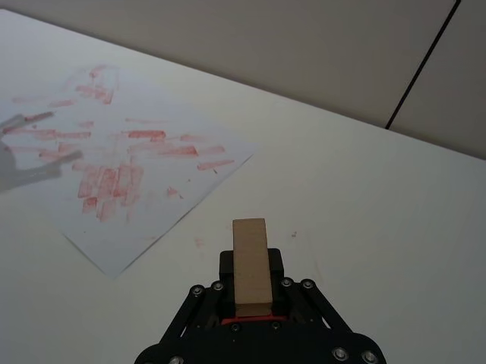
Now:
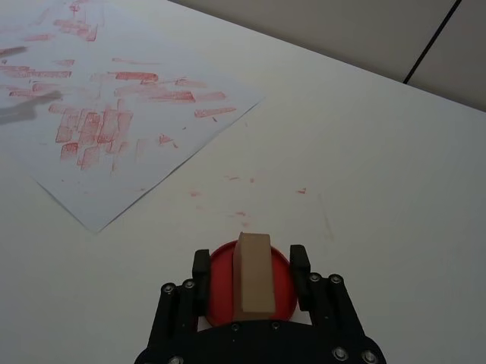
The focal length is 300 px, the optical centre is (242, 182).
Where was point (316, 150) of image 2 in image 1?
[305, 196]
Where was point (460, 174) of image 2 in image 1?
[438, 214]
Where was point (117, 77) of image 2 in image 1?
[129, 136]
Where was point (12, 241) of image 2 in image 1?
[42, 288]
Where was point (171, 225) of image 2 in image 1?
[178, 270]
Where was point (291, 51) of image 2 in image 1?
[283, 105]
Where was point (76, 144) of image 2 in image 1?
[95, 198]
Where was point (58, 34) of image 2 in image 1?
[80, 99]
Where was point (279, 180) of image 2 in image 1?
[272, 225]
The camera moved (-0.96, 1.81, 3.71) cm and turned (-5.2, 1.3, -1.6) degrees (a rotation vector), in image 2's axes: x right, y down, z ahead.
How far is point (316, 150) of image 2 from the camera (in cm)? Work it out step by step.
Match in image 1: (305, 196)
Lens distortion: small
Without the rotation = (305, 196) rotated by (5.2, -1.3, 1.6) degrees = (298, 170)
Parallax in y = 170 - 150 = 20 px
Pixels from centre = 170 - 182 = -12 px
Depth = (focal length · move down - pixels from centre · move ahead) / parallax = (300 · 1.81 - (-12) · 3.71) / 20 = (543 - (-44.52)) / 20 = 587.52 / 20 = 29.4 cm
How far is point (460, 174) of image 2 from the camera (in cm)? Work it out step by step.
Match in image 1: (438, 214)
Lens distortion: small
Without the rotation = (438, 214) rotated by (5.2, -1.3, 1.6) degrees = (427, 192)
Parallax in x = 427 - 460 = -33 px
Pixels from centre = 427 - 242 = 185 px
Depth = (focal length · move right - pixels from centre · move ahead) / parallax = (300 · (-0.96) - 185 · 3.71) / (-33) = (-288 - 686.35) / (-33) = -974.35 / (-33) = 29.5 cm
